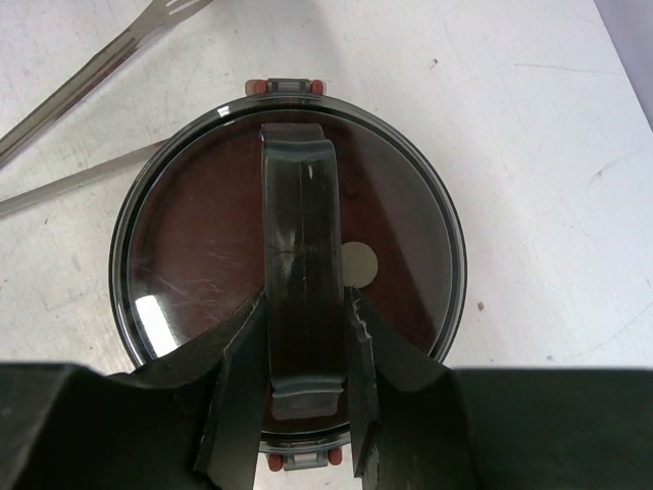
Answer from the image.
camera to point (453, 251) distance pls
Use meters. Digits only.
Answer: 0.166
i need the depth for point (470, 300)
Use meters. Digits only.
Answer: 0.323
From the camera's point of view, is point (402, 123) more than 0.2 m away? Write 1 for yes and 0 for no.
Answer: 1
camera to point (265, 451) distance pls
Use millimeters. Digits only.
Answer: 152
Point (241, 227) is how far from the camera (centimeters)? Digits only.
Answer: 15.5
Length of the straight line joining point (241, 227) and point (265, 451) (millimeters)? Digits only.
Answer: 87
